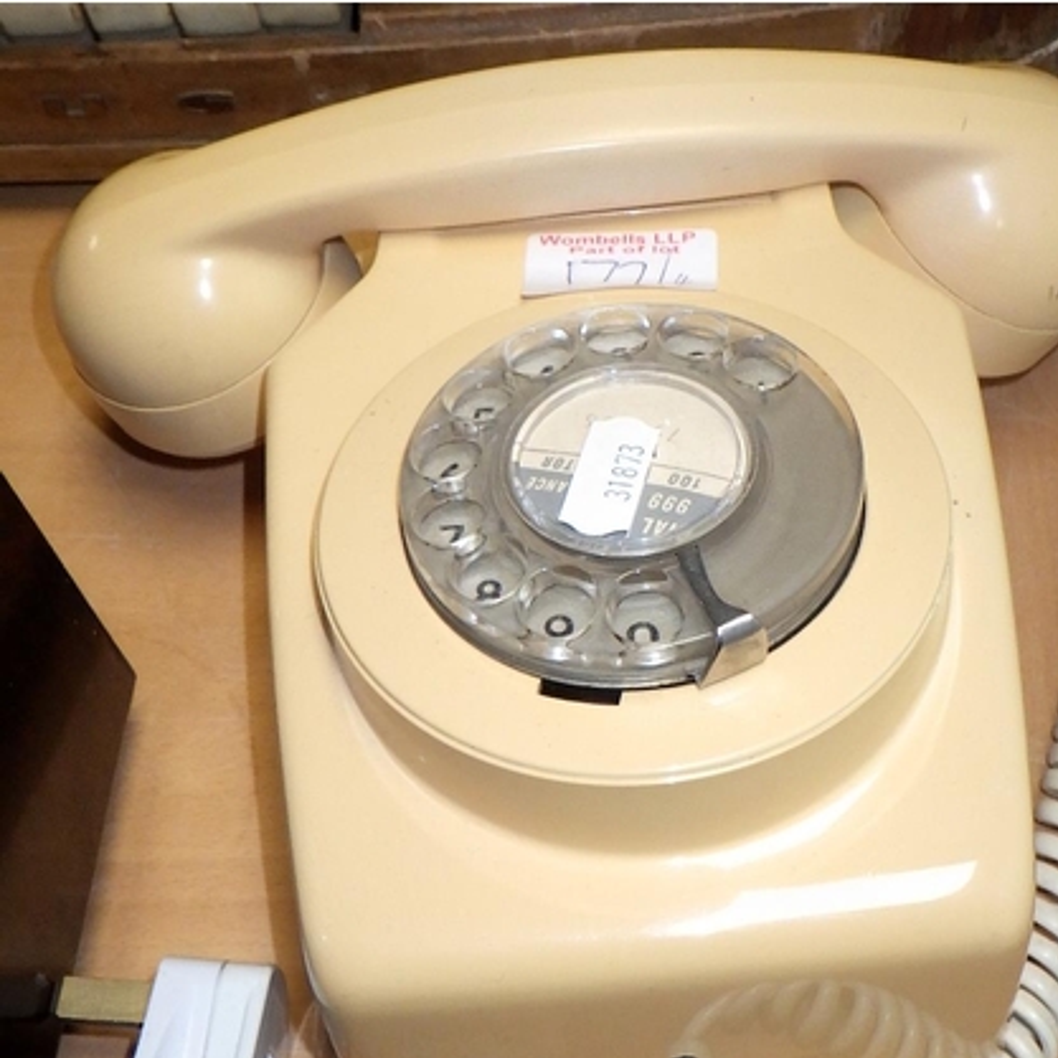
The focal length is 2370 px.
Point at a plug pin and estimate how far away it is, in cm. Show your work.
Position in the image: (102, 1000)
Opposite edges: (59, 1000), (148, 1003)
Span in the image = √((148 - 59)² + (1003 - 1000)²) = 89 px
Real span ≈ 1.9 cm
Distance = focal length · real span / span in the image = 2370 · 1.9 / 89 = 50.6 cm
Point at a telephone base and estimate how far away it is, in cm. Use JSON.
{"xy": [673, 800], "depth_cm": 42.7}
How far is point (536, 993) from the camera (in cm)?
43.5
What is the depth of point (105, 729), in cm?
53.2
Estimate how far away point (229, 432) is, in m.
0.53
